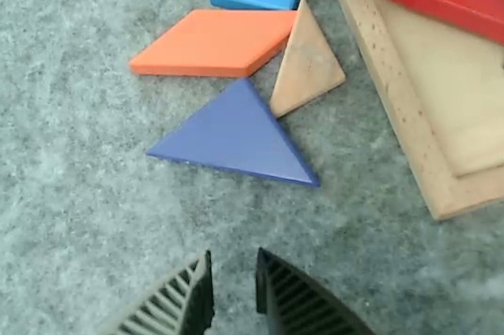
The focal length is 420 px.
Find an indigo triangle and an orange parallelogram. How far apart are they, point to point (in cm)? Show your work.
Indigo triangle: pixel (238, 138), depth ≈ 15.4 cm
Orange parallelogram: pixel (210, 42), depth ≈ 16.9 cm
Difference in the image plane ≈ 4.2 cm
Depth difference = 16.9 − 15.4 = 1.5 cm
Straight-line distance = √(difference in the image plane² + depth difference²) = √(4.2² + 1.5²) = 4.5 cm
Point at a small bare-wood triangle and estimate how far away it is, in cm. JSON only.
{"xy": [304, 63], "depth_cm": 15.8}
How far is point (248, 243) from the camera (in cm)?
15.5
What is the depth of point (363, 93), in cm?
16.2
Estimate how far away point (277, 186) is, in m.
0.16
